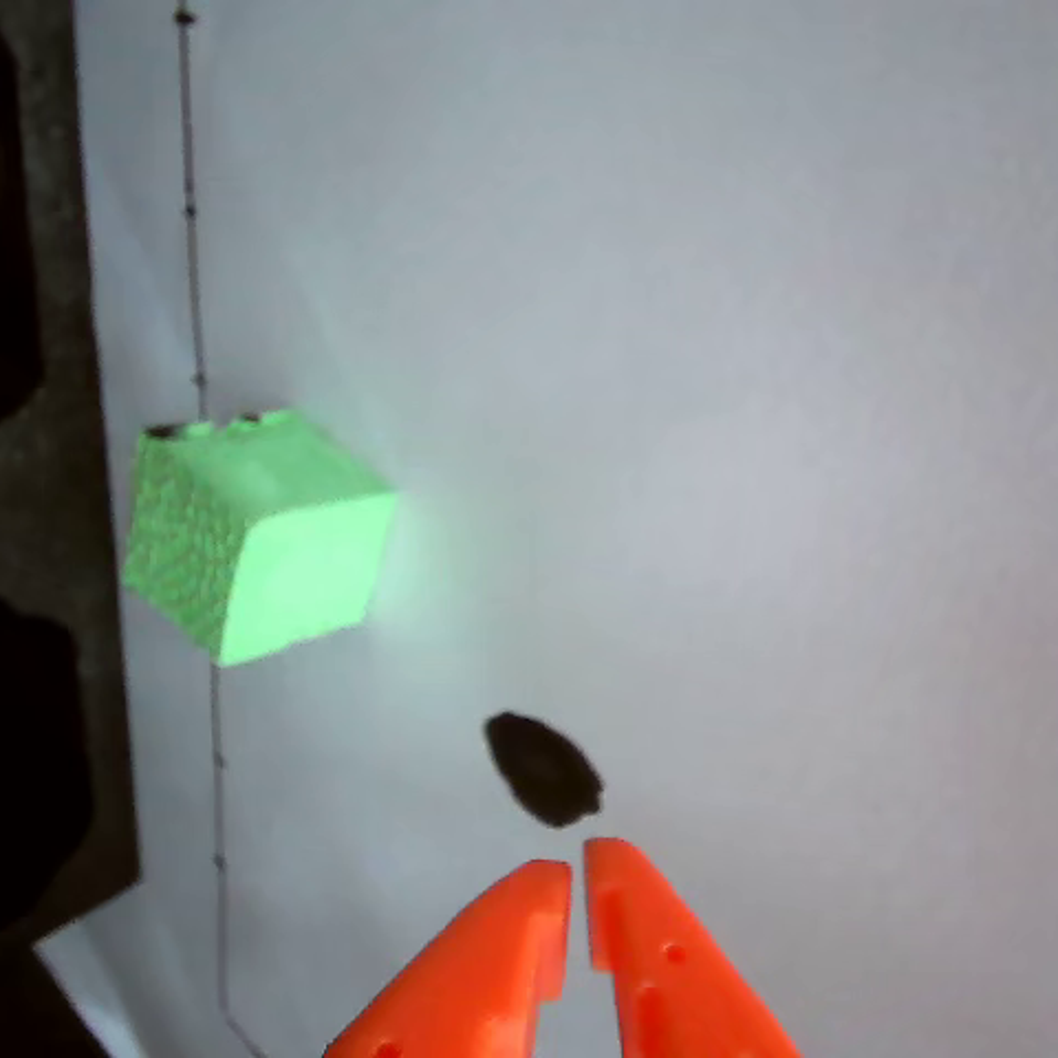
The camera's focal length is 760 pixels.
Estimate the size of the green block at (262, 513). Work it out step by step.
Physical size ≈ 4.4 cm
Edge pixels: (246, 660), (273, 413)
Apparent size = √((273 - 246)² + (660 - 413)²) = 248 px
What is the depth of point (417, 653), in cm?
13.6
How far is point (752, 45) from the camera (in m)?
0.085
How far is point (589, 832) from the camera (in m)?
0.123
